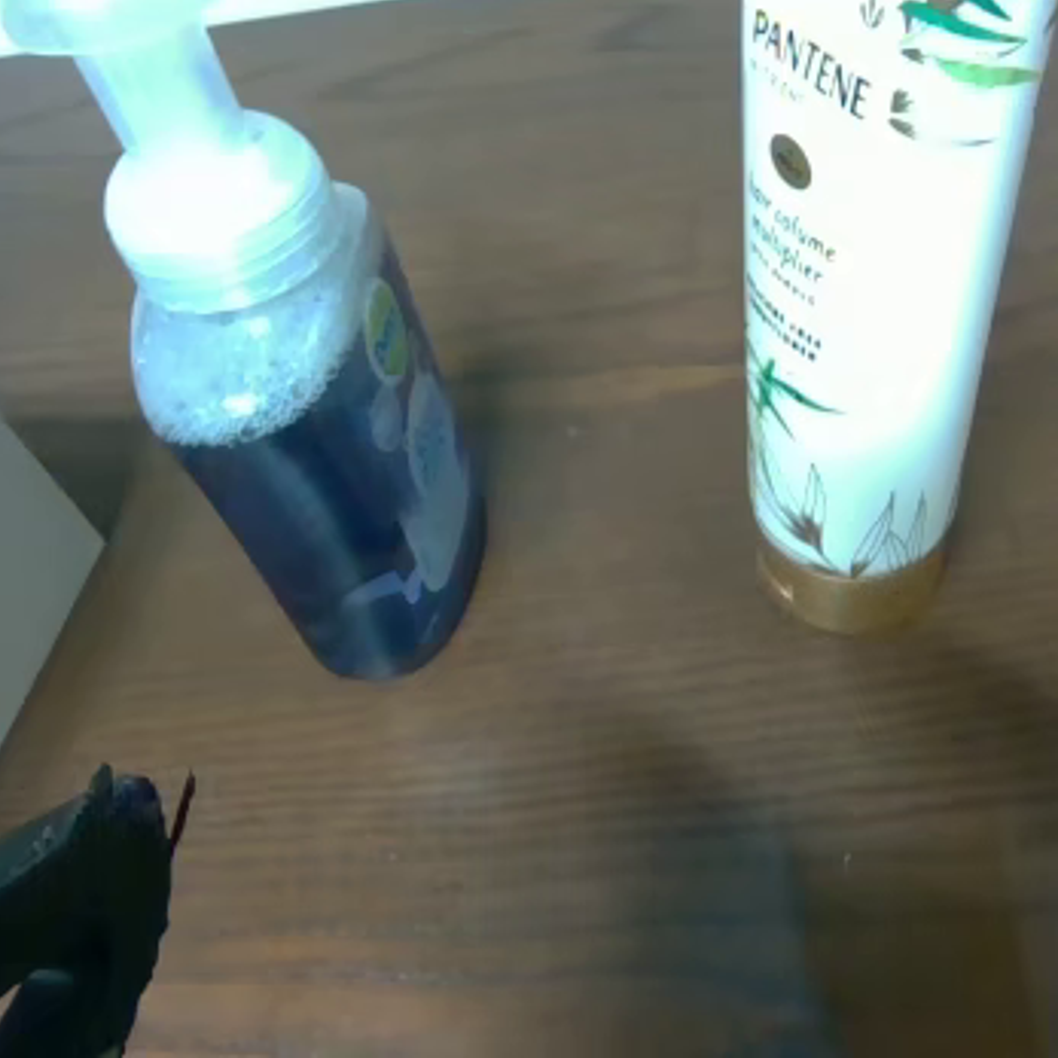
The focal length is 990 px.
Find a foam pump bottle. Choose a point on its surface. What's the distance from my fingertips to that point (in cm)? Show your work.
Where the fingertips would meet: pixel (647, 868), depth ≈ 9.5 cm
Foam pump bottle: pixel (282, 358), depth ≈ 18.9 cm
Ahead = object depth − fingertip depth = 18.9 − 9.5 = 9.4 cm
Right of the fingertips ≈ -7.0 cm
Down from the fingertips ≈ -6.3 cm
Straight-line distance = √(ahead² + right² + down²) = √(9.4² + (-7.0)² + (-6.3)²) = 13.3 cm
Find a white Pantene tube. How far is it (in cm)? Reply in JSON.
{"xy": [891, 68], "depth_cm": 14.0}
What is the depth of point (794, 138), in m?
0.158
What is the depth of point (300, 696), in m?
0.256
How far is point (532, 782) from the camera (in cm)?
23.4
